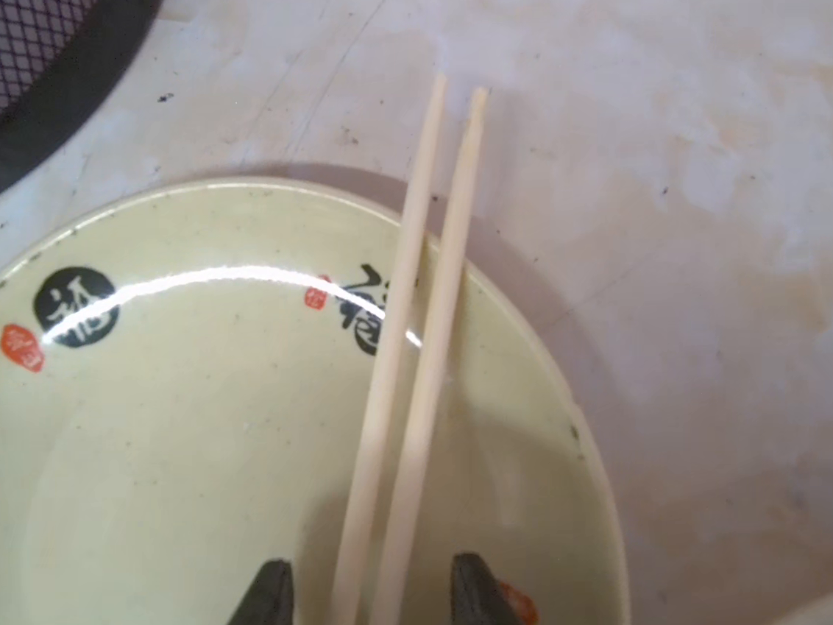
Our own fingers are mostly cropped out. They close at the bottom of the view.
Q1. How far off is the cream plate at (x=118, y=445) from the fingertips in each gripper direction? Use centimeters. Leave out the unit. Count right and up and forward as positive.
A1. [-6.0, 1.0, 3.0]

